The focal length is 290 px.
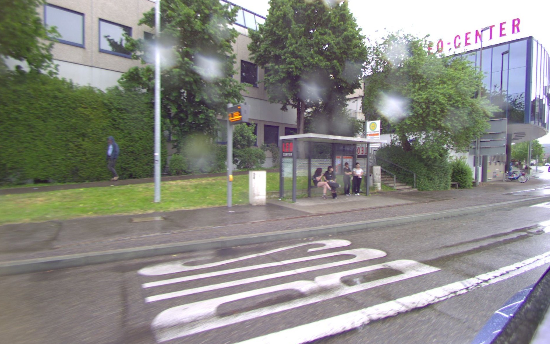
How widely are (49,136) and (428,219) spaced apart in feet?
45.2

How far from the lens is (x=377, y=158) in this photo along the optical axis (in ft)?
63.5

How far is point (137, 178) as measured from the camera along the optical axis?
12921mm

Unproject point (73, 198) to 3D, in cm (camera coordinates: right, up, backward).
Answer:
(-606, -78, -866)

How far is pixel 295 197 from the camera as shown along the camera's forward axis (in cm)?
1094

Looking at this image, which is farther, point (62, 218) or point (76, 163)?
point (76, 163)

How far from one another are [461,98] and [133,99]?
1663 centimetres

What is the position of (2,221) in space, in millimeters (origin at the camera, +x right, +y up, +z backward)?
(-6230, -1097, -6584)

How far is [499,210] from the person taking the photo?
34.4 ft

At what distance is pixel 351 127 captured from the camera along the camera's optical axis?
2322 cm

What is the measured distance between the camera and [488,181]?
25.4 metres

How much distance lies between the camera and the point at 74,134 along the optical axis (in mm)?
11756

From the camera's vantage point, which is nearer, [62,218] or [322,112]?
[62,218]

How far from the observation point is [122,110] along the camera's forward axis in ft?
42.8

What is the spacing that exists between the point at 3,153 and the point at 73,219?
6.18m

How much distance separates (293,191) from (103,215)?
6.18 metres

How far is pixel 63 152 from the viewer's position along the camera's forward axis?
1156 centimetres

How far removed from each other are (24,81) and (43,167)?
3.53 meters

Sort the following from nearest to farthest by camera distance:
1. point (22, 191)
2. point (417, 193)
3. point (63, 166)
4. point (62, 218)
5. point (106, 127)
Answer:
point (62, 218) < point (22, 191) < point (63, 166) < point (106, 127) < point (417, 193)

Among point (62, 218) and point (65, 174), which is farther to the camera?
point (65, 174)

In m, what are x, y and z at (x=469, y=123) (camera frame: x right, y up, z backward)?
(10.14, 2.44, -15.08)

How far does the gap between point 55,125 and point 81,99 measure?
57.8 inches

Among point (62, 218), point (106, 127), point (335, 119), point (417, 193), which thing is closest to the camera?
point (62, 218)
